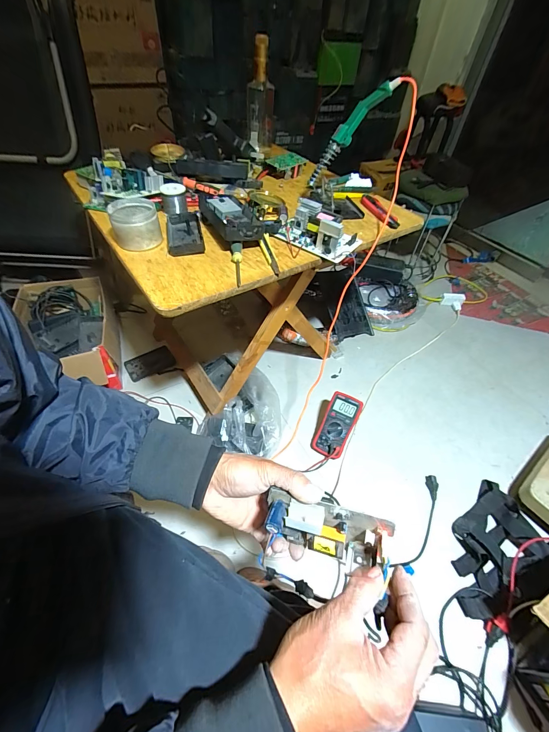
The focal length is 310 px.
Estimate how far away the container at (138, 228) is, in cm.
58.4
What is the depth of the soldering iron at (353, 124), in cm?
66.4
